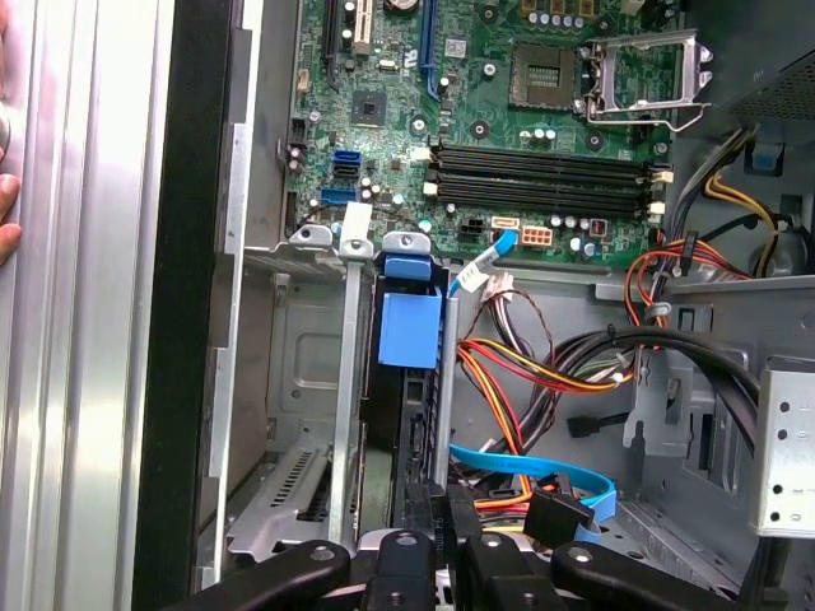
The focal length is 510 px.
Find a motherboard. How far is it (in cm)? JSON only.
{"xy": [437, 108], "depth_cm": 32.4}
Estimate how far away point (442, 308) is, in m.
0.191
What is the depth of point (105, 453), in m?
0.340
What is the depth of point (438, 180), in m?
0.317
